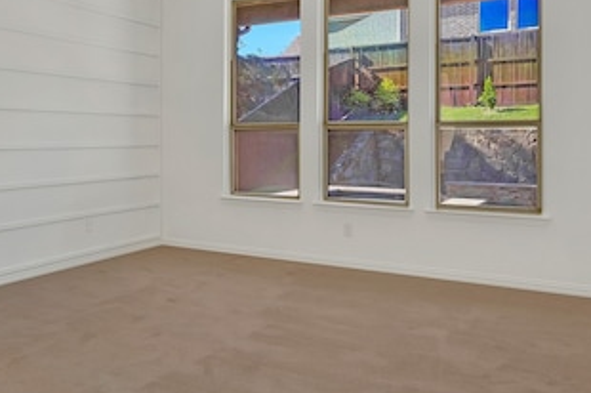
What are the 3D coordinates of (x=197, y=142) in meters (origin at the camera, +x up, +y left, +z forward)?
(0.57, 1.02, 5.81)

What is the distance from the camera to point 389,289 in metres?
4.52

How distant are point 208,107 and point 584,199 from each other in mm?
3389

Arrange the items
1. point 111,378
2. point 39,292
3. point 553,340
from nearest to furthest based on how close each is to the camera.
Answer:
point 111,378 → point 553,340 → point 39,292

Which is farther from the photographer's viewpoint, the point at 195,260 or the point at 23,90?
the point at 195,260

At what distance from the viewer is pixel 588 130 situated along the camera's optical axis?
14.2ft

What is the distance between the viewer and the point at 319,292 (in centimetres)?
438

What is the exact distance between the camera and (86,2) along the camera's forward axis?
4952mm

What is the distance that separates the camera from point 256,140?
569 centimetres

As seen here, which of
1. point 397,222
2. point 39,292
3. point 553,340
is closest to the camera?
point 553,340

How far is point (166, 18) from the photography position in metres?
5.82

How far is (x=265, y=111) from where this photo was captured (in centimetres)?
562

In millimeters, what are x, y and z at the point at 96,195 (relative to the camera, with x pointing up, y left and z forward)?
(17, 1862, 5254)

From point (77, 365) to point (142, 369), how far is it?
34 centimetres

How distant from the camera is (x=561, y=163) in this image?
174 inches

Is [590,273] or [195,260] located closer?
[590,273]

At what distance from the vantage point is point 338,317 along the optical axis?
12.5ft

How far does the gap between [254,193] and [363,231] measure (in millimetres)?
1182

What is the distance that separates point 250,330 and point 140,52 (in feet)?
10.9

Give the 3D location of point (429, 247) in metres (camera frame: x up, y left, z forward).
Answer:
(-0.39, -1.09, 4.90)

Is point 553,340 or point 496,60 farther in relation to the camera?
point 496,60

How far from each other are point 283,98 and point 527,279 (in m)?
2.60

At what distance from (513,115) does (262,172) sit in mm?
2352
